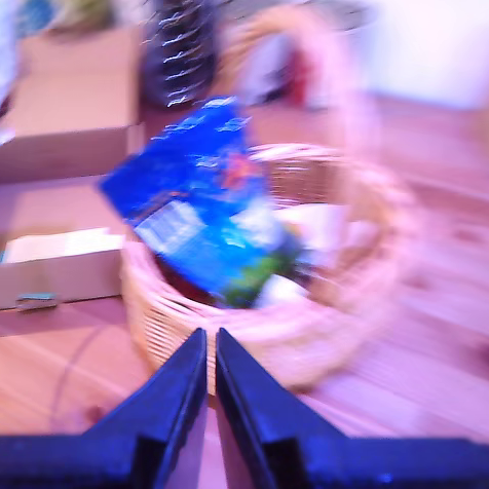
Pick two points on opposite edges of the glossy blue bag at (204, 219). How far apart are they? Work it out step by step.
Actual size: about 9.4 cm
Endpoints: (159, 257), (261, 173)
Size in pixels = sqrt((261 - 159)^2 + (257 - 173)^2) = 132 px
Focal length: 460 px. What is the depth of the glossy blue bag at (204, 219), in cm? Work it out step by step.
Depth = focal length * actual size / size in pixels = 460 * 9.4 / 132 = 32.8 cm
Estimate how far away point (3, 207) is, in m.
0.552
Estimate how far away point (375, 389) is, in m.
0.377
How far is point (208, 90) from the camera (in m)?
0.715
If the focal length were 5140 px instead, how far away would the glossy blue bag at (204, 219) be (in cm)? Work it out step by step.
Depth = focal length * actual size / size in pixels = 5140 * 9.4 / 132 = 366.0 cm
